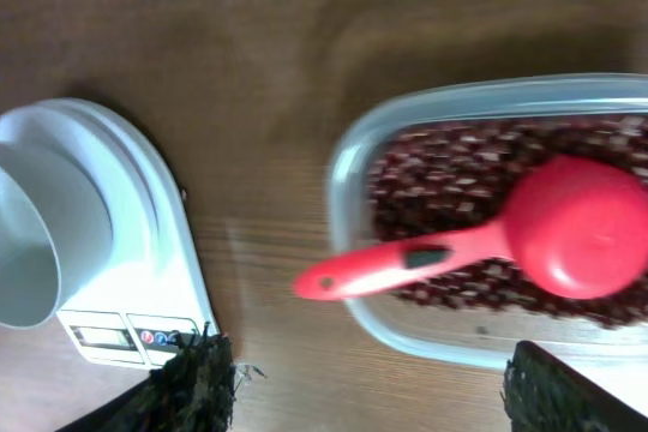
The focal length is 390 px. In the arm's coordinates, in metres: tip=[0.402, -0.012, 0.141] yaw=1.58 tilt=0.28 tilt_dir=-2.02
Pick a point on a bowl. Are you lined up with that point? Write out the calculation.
Bowl: at (471, 337)
Spot straight below the gripper: (419, 251)
Offset right in the picture: about 0.024 m
Offset up in the picture: about -0.047 m
Picture right, in the arm's axes = (cos(yaw), sin(yaw)) = (cos(1.58), sin(1.58)) = (-0.009, 1.000)
Picture up, in the arm's axes = (-sin(yaw), cos(yaw)) = (-1.000, -0.009)
Move = offset right * picture right + offset up * picture up = 0.024 * (-0.009, 1.000) + (-0.047) * (-1.000, -0.009) = (0.047, 0.024) m
Target = tip + move = (0.402, -0.012) + (0.047, 0.024) = (0.449, 0.012) m
Distance to move = sqrt(0.047^2 + 0.024^2) = 0.053 m
Lined up (within 0.02 m)? 0.053 >= 0.02, so no
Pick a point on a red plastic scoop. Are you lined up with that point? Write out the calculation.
Red plastic scoop: at (575, 227)
Spot straight below the gripper: (419, 251)
Offset right in the picture: about 0.057 m
Offset up in the picture: about 0.014 m
Picture right, in the arm's axes = (cos(yaw), sin(yaw)) = (cos(1.58), sin(1.58)) = (-0.009, 1.000)
Picture up, in the arm's axes = (-sin(yaw), cos(yaw)) = (-1.000, -0.009)
Move = offset right * picture right + offset up * picture up = 0.057 * (-0.009, 1.000) + 0.014 * (-1.000, -0.009) = (-0.015, 0.057) m
Target = tip + move = (0.402, -0.012) + (-0.015, 0.057) = (0.387, 0.045) m
Distance to move = sqrt((-0.015)^2 + 0.057^2) = 0.059 m
Lined up (within 0.02 m)? 0.059 >= 0.02, so no
